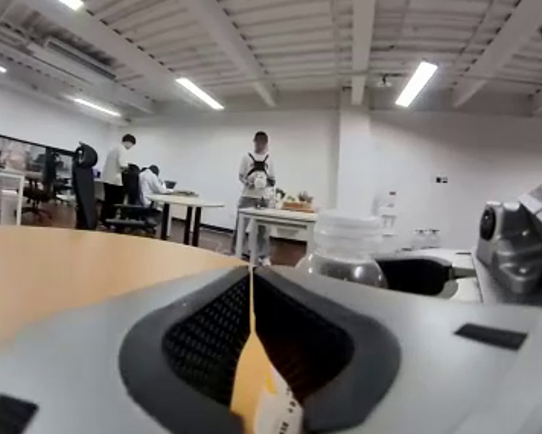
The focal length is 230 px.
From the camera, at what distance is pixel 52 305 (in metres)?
0.28

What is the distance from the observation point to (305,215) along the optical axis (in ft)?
7.91

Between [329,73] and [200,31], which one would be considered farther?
[329,73]

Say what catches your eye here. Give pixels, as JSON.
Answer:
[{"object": "bottle", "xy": [346, 247]}]

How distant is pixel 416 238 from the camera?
360.0 centimetres

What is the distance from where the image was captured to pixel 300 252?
4.00 metres

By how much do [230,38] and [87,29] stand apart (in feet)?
6.36

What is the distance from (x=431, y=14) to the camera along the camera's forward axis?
5.350 feet

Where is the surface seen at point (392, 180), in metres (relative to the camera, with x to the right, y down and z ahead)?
(2.097, -0.548, 3.774)

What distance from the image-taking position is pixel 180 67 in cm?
324.5

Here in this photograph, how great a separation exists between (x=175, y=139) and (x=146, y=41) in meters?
2.49

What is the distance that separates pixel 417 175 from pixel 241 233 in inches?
126.49

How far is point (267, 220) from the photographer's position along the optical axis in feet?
7.61

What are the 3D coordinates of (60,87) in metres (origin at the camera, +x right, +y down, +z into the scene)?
(-4.443, -2.444, 3.101)

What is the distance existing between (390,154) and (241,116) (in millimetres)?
2967

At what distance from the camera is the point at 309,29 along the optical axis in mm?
2199

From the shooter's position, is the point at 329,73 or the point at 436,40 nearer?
the point at 436,40
